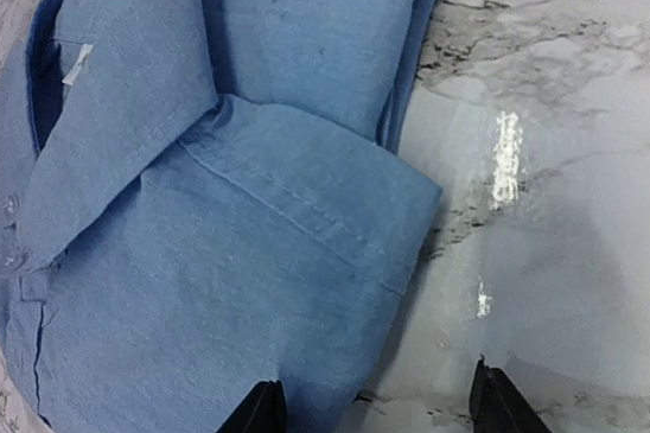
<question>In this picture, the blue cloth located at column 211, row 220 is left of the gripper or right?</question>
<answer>left</answer>
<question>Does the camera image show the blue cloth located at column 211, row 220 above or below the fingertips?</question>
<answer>above</answer>
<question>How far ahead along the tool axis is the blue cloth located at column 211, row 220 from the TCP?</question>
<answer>roughly 2.3cm</answer>
